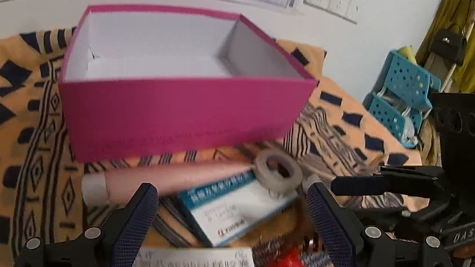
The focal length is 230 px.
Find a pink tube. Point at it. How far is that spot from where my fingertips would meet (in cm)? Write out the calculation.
Where the fingertips would meet: pixel (232, 184), depth ~ 13.1 cm
Pink tube: pixel (114, 187), depth ~ 17.3 cm
Forward = object depth - fingertip depth = 17.3 - 13.1 = 4.2 cm
Right of the fingertips ~ -10.0 cm
Down from the fingertips ~ 1.9 cm
Distance = sqrt(forward**2 + right**2 + down**2) = sqrt(4.2**2 + (-10.0)**2 + 1.9**2) = 11.0 cm
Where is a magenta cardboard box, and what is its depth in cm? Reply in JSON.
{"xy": [153, 79], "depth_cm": 18.3}
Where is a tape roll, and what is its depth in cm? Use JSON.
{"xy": [269, 179], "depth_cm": 23.5}
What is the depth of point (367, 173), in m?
0.31
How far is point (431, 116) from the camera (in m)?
0.96
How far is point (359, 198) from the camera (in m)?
0.28
